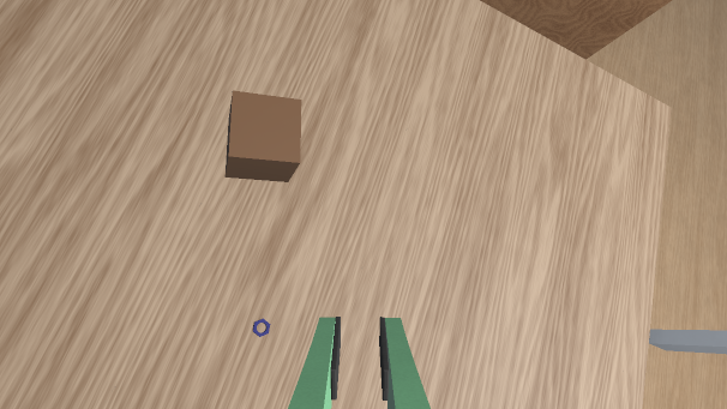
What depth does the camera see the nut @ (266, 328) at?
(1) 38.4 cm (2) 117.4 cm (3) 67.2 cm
1
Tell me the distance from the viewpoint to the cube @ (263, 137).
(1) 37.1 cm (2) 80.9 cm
1
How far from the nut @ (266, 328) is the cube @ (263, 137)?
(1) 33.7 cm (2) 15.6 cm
2
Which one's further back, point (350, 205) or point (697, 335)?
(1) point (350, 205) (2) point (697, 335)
2
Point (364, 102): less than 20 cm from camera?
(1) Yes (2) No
2
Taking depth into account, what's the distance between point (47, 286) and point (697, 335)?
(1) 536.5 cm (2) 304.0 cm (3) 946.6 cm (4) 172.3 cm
4
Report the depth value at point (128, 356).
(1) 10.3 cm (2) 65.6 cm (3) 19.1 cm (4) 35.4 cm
4
